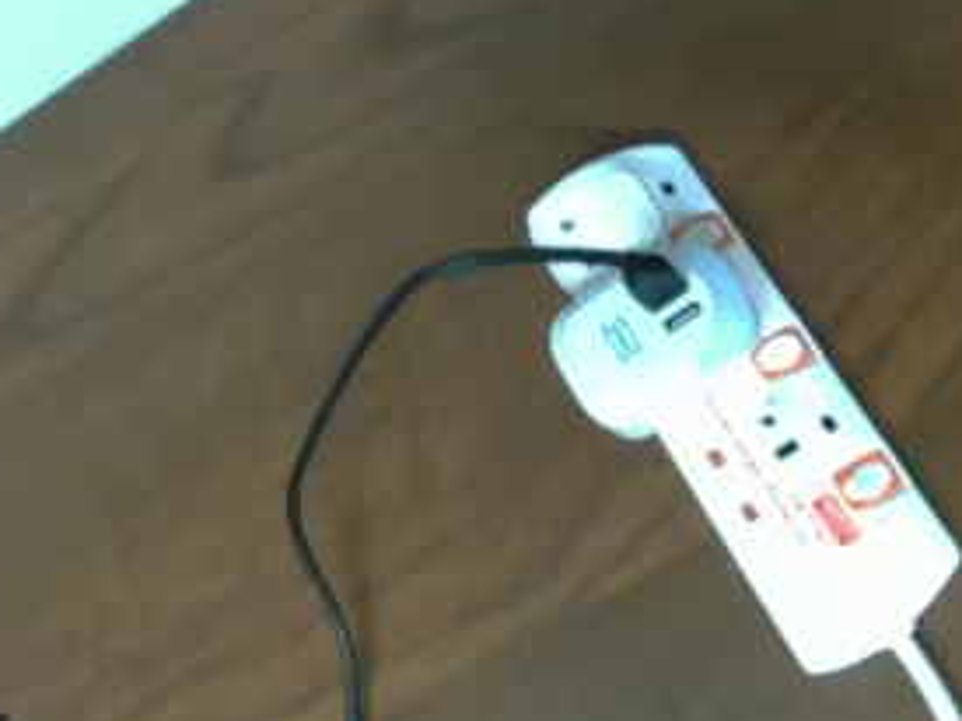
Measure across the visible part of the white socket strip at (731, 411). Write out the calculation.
Physical size: about 6.6 cm
Edges: (668, 456), (819, 349)
Size in the image = sqrt((819 - 668)^2 + (456 - 349)^2) = 185 px
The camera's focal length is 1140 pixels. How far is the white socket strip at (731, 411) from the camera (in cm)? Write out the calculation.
Depth = focal length * physical size / size in the image = 1140 * 6.6 / 185 = 40.7 cm
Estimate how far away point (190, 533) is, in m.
0.483
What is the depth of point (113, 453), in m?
0.505
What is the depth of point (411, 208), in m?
0.494
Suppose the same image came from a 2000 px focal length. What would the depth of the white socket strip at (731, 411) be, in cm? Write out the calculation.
Depth = focal length * physical size / size in the image = 2000 * 6.6 / 185 = 71.4 cm
